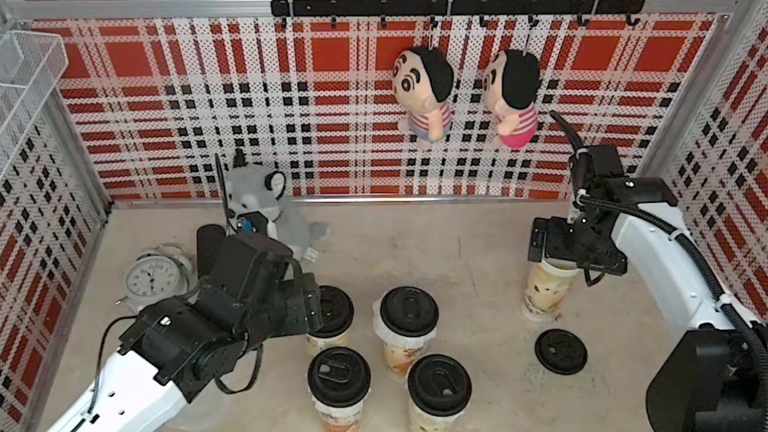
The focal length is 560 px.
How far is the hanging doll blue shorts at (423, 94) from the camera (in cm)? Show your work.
Physical span ≈ 16.7 cm
Edge pixels: (423, 44), (423, 144)
Apparent span = 144 − 44 = 100 px
Distance from the camera = focal length × physical span ÷ apparent span = 560 × 16.7 ÷ 100 = 93.5 cm
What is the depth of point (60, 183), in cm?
112.6
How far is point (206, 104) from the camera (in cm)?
109.6
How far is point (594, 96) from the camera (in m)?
1.087
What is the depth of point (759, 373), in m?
0.531
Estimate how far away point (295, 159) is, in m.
1.217
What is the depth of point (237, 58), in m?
1.016
